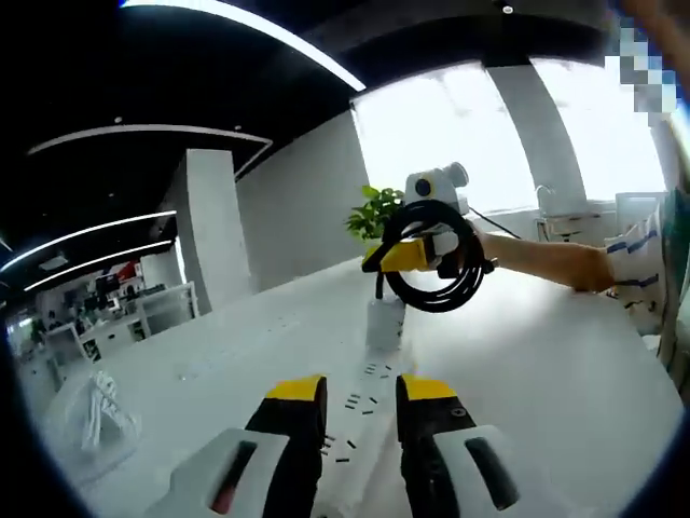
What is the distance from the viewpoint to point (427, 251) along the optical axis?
20.4 centimetres

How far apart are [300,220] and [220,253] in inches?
44.34

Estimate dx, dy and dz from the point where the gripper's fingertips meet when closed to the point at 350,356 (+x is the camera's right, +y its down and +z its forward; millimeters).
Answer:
(-3, 59, 153)

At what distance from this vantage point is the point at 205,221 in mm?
2253

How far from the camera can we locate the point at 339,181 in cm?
254.6

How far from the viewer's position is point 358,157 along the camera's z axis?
2370 mm

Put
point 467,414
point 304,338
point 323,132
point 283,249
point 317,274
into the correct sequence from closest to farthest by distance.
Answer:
point 467,414 < point 304,338 < point 317,274 < point 323,132 < point 283,249

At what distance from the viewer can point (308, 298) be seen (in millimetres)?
671

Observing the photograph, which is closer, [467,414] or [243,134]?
[467,414]

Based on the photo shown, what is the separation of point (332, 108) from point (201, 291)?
2.797m

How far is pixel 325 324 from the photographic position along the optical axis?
420 mm

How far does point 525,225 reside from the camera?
169.1 centimetres

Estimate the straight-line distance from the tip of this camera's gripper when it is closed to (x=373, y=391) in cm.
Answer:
9.8

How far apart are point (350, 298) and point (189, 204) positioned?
2.589 meters

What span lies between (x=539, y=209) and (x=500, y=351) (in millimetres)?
2200

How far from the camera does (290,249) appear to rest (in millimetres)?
3094

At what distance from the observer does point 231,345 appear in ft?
1.257

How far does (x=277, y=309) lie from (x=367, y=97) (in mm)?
2668

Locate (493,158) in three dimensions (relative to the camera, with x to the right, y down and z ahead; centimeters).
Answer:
(133.7, -108.9, 171.1)

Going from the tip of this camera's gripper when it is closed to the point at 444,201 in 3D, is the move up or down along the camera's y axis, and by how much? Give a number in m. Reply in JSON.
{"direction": "up", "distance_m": 0.133}

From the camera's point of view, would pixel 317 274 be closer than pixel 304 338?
No

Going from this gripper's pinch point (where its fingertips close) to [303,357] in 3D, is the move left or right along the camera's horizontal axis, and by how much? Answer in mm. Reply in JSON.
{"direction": "left", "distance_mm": 69}

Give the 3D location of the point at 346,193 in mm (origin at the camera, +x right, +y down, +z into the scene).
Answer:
(-98, -892, 2539)

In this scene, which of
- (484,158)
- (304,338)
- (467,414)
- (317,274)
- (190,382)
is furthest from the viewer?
(484,158)

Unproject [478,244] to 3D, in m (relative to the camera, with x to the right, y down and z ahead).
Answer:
(0.112, -0.024, 0.185)

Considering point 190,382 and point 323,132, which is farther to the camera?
point 323,132

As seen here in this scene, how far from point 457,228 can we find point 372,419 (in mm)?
178
